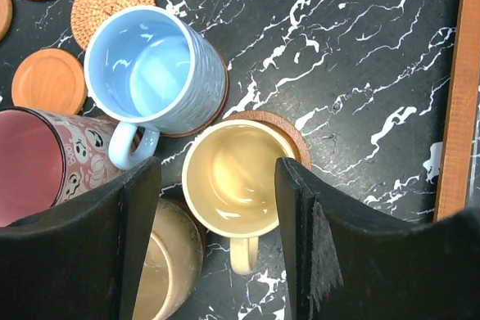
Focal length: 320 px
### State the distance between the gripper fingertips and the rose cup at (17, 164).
Something like 20.0 cm.

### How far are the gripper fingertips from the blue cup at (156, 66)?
20.4 cm away.

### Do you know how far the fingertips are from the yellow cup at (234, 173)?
Close to 16.3 cm.

